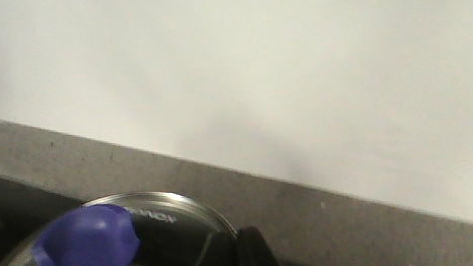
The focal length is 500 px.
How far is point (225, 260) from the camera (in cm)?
9.5
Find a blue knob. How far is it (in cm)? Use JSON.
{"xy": [84, 249], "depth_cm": 28.2}
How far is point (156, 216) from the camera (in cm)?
34.3
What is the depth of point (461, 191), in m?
0.481
